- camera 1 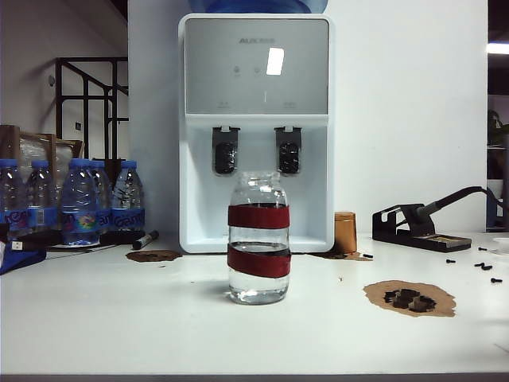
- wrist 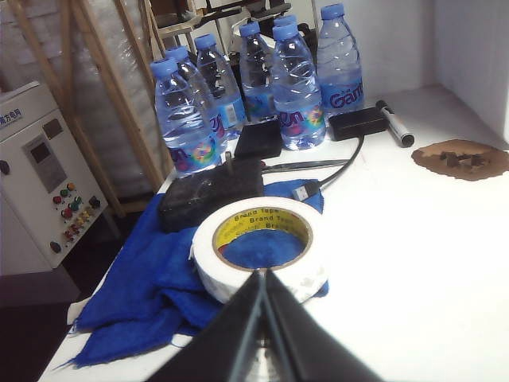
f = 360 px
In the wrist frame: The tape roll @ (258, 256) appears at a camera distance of 31.2 centimetres.
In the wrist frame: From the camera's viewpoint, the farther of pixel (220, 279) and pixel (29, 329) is pixel (29, 329).
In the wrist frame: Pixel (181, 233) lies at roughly 37.8 centimetres from the camera.
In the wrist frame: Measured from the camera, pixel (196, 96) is 48.9 centimetres away.
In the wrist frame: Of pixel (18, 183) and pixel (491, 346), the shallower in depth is pixel (491, 346).
